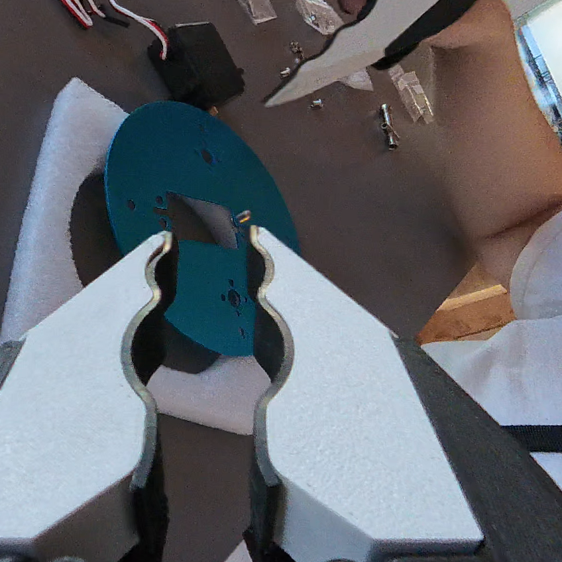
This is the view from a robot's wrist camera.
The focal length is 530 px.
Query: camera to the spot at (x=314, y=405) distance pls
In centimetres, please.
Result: roughly 8.3 cm
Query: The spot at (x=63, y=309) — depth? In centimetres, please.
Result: roughly 9.8 cm
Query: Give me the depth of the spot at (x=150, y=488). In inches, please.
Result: roughly 2.8 in
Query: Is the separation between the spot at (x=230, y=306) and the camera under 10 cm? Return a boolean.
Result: false
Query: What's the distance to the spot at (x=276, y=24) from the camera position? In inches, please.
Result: roughly 15.7 in
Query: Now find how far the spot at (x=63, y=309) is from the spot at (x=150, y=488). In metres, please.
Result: roughly 0.043 m
